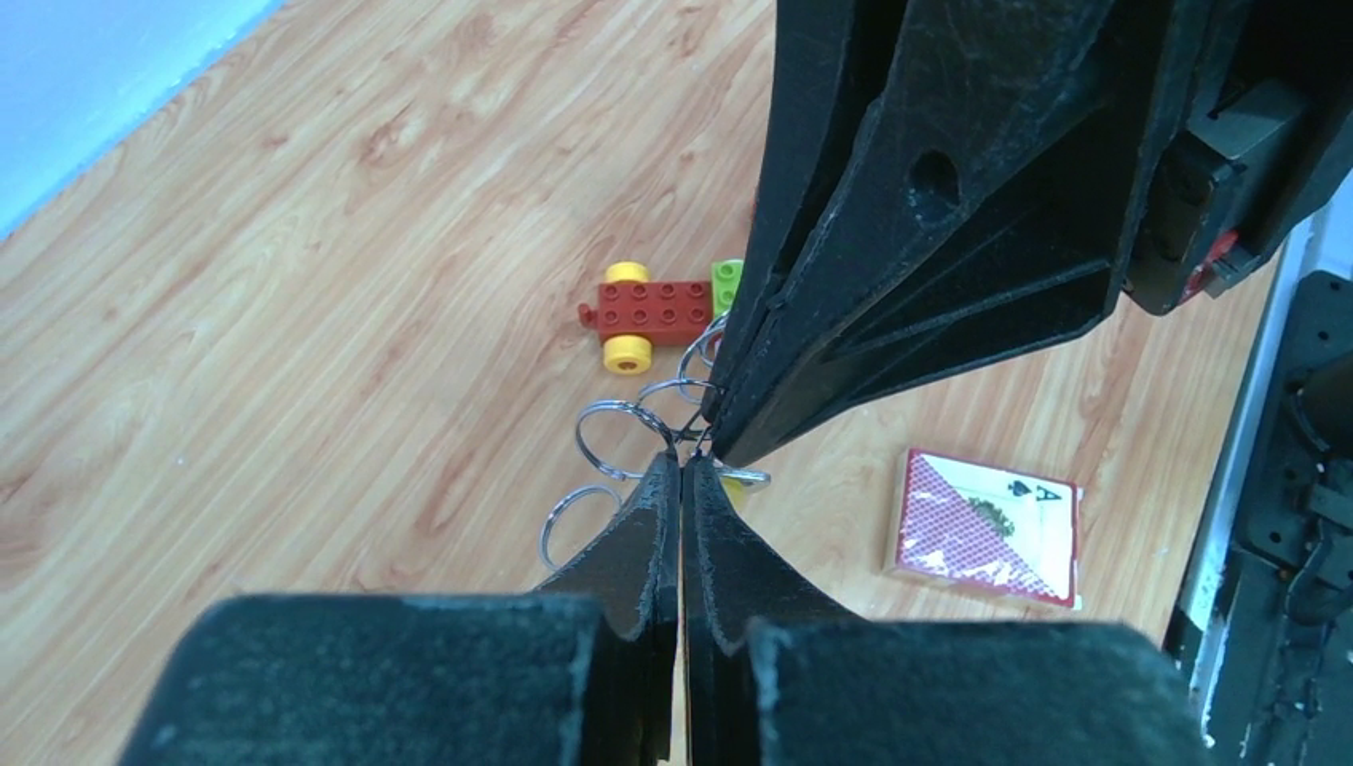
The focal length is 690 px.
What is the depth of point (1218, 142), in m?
0.08
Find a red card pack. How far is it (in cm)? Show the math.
Pixel: (983, 519)
Opposite edges: (896, 510), (1075, 548)
Apparent span = √((1075 − 896)² + (548 − 510)²) = 183 px
Real span ≈ 9.2 cm
Depth = focal length × real span ÷ apparent span = 690 × 9.2 ÷ 183 = 34.7 cm
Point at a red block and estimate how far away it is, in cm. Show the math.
Pixel: (654, 310)
Opposite edges: (579, 313), (710, 313)
Apparent span = 710 − 579 = 131 px
Real span ≈ 7.4 cm
Depth = focal length × real span ÷ apparent span = 690 × 7.4 ÷ 131 = 39.0 cm
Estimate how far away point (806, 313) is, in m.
0.11
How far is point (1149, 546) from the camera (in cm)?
37.1
